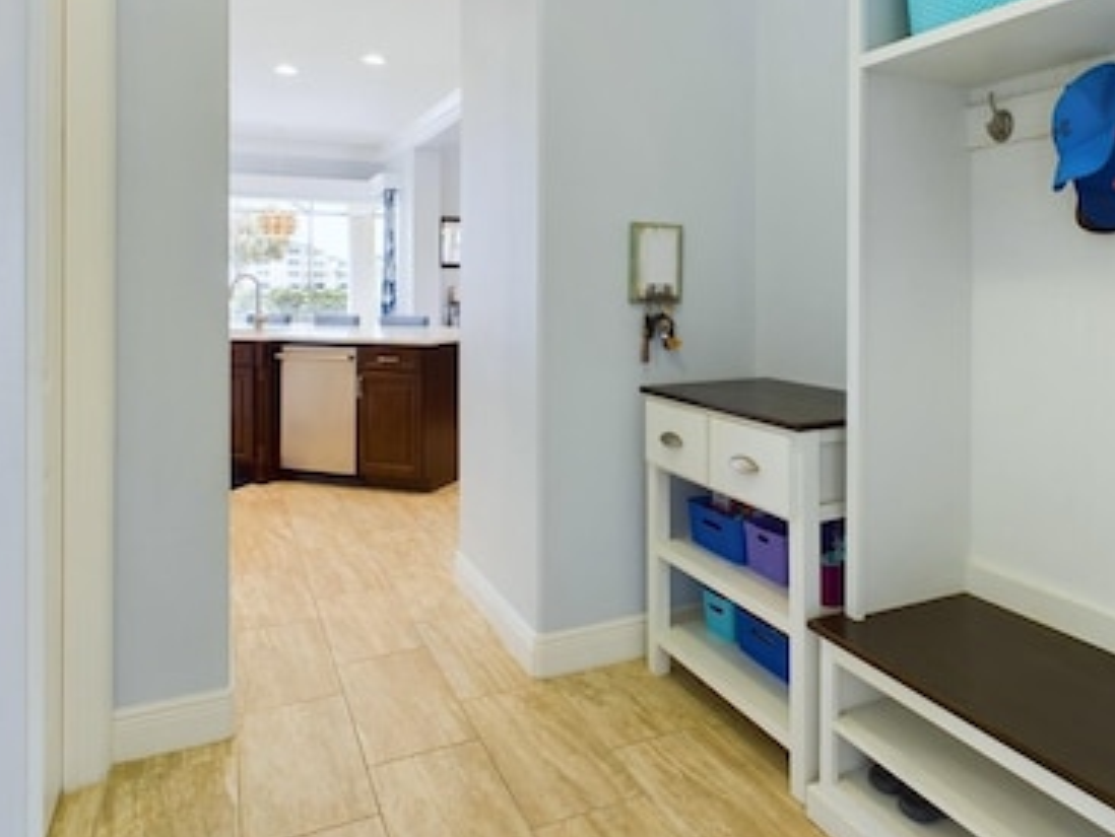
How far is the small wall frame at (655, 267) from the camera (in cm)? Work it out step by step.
Edge pixels: (655, 222), (655, 302)
Actual size ≈ 23.8 cm
Apparent size = 302 - 222 = 80 px
Focal length ≈ 810 px
Depth = focal length × actual size / apparent size = 810 × 23.8 / 80 = 241.0 cm
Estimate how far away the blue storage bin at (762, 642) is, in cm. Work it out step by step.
Edge pixels: (737, 609), (787, 683)
Actual size ≈ 22.1 cm
Apparent size = √((787 - 737)² + (683 - 609)²) = 89 px
Depth = focal length × actual size / apparent size = 810 × 22.1 / 89 = 201.1 cm
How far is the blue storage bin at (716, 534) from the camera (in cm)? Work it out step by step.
Edge pixels: (688, 498), (744, 564)
Actual size ≈ 23.2 cm
Apparent size = √((744 - 688)² + (564 - 498)²) = 87 px
Depth = focal length × actual size / apparent size = 810 × 23.2 / 87 = 216.0 cm
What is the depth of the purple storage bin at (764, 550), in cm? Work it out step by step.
Edge pixels: (766, 515), (768, 580)
Actual size ≈ 15.9 cm
Apparent size = √((768 - 766)² + (580 - 515)²) = 65 px
Depth = focal length × actual size / apparent size = 810 × 15.9 / 65 = 198.1 cm
